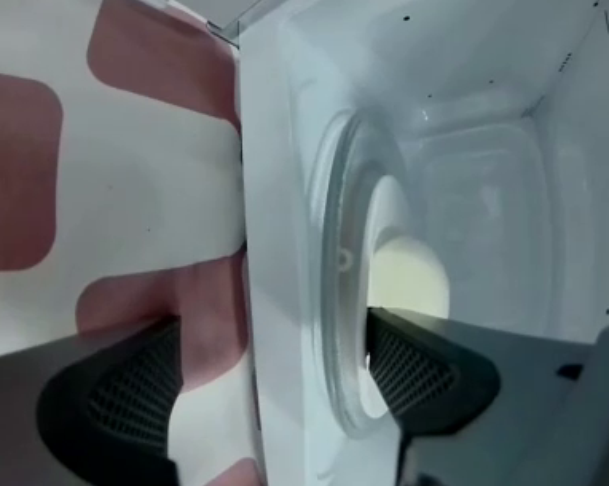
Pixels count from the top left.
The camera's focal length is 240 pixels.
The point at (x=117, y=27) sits 58 millimeters from the camera.
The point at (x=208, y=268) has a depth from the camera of 109 millimeters.
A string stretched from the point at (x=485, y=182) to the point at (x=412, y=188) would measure 90 millimeters.
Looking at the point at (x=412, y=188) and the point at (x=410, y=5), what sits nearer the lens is the point at (x=410, y=5).
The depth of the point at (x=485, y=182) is 255 millimeters.
